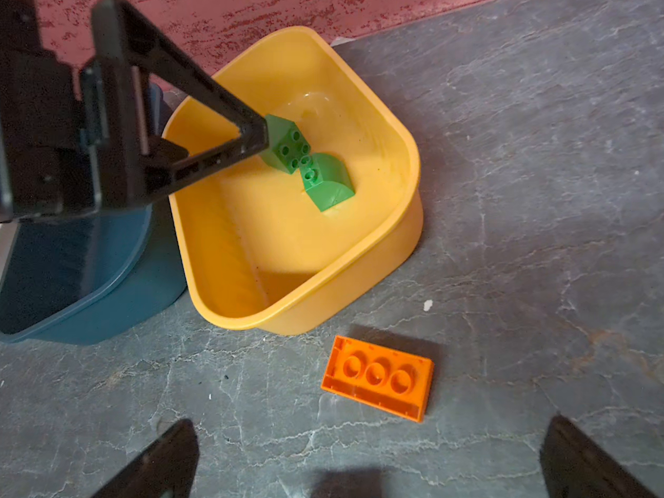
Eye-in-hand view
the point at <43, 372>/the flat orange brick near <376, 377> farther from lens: The point at <43, 372>.
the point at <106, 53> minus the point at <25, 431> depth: -21.5 centimetres.
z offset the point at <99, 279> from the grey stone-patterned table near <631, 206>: 19.0 centimetres.
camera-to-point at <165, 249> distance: 29.4 centimetres.
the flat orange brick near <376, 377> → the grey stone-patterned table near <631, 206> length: 18.0 centimetres.
